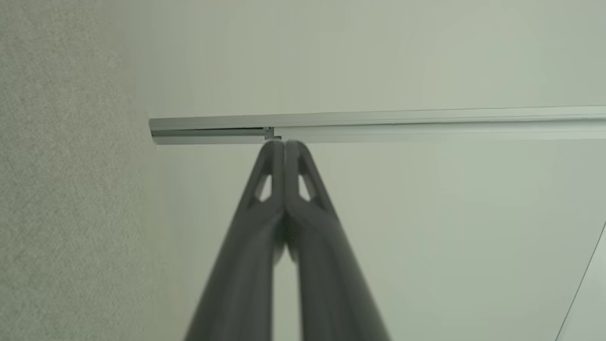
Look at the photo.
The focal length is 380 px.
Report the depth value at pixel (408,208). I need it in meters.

~0.867 m

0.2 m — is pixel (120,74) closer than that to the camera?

nope

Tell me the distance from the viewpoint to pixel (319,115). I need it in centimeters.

~74.2 cm

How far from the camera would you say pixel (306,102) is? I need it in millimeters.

~728 mm

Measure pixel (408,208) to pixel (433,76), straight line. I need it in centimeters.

~31.0 cm

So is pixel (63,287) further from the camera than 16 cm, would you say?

yep

